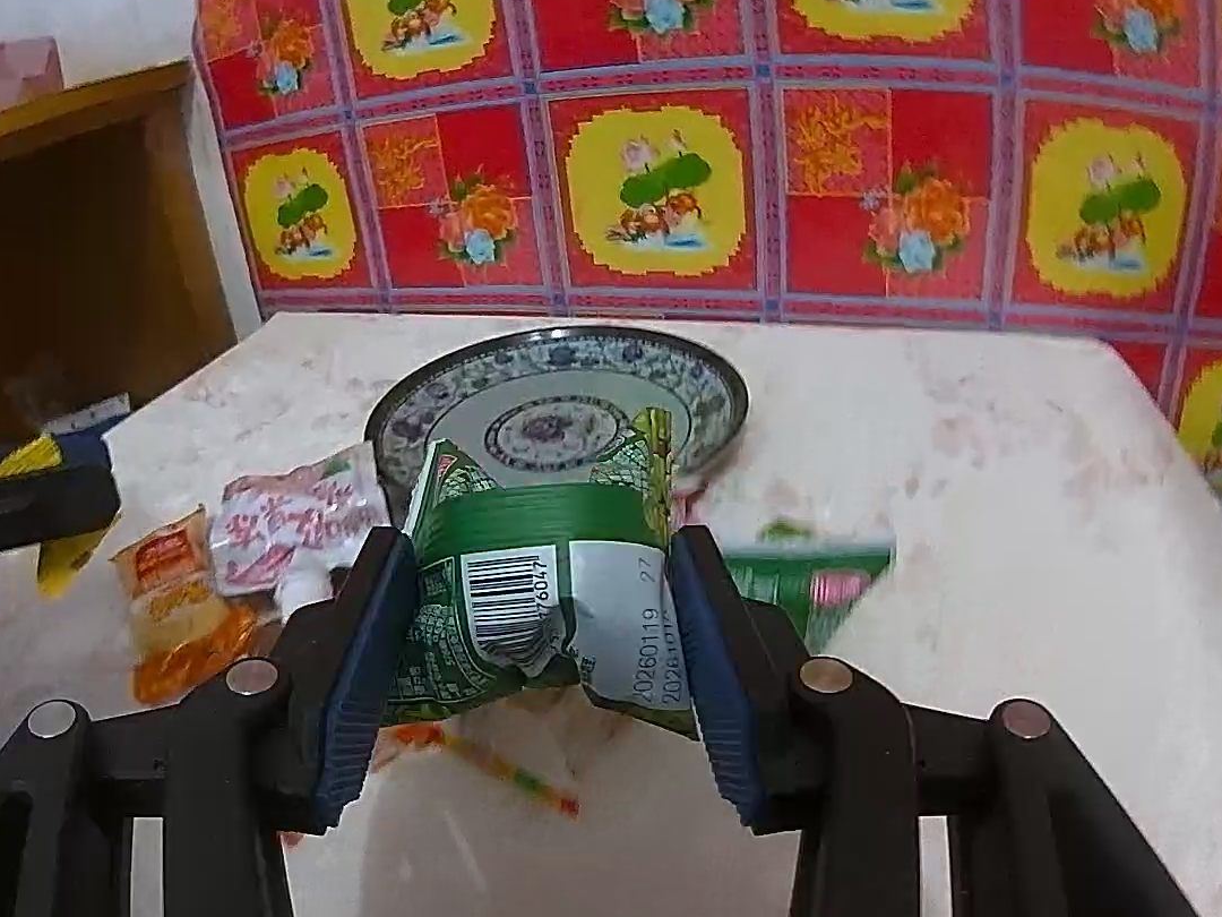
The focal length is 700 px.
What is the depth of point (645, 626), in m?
0.097
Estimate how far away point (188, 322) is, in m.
0.592
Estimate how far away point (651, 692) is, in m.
0.098
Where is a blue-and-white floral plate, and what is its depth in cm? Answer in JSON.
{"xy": [539, 403], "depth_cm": 35.3}
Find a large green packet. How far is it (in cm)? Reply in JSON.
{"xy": [544, 586], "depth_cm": 9.8}
